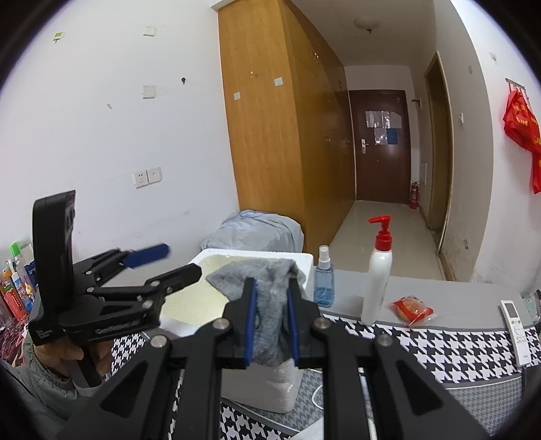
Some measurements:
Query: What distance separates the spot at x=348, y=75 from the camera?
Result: 2.74 metres
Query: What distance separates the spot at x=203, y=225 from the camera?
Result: 1.42 metres
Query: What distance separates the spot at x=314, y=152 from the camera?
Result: 1.54 metres
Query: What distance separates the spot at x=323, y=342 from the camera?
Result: 0.07 metres
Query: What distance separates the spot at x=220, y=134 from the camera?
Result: 1.43 metres
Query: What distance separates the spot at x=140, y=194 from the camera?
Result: 0.98 metres
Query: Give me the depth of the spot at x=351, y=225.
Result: 2.60 metres
